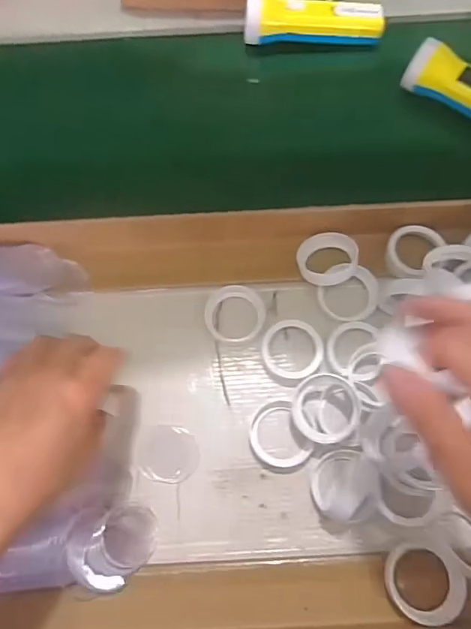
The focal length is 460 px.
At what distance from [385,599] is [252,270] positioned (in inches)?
11.52

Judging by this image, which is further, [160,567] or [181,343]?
[181,343]

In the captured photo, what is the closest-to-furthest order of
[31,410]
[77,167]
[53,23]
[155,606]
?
[31,410]
[155,606]
[53,23]
[77,167]

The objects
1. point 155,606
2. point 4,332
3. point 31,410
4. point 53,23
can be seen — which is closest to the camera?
point 31,410

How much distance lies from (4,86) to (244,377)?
487mm

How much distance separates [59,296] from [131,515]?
0.20 meters

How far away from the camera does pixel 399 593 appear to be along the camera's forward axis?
1.109ft

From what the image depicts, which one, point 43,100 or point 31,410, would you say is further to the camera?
point 43,100

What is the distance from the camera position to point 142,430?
0.40 meters

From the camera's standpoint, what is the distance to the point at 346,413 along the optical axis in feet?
1.28

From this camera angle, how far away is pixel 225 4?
573 millimetres

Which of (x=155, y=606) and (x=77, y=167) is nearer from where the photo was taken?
(x=155, y=606)

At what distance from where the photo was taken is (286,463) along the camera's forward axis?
0.38 m

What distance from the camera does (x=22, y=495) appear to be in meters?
0.26

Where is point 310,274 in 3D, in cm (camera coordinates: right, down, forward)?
(6.8, -3.6, 42.1)

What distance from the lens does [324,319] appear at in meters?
0.42

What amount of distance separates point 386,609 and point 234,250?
319 mm

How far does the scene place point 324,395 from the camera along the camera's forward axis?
393 millimetres

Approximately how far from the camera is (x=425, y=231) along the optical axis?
42.8cm

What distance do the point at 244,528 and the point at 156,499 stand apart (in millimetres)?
75

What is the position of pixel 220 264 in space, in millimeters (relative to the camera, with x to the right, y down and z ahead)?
(-15, -49, 451)

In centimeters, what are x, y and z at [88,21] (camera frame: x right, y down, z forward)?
(-18.6, -37.2, 58.9)

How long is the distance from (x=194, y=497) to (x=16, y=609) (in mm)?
154
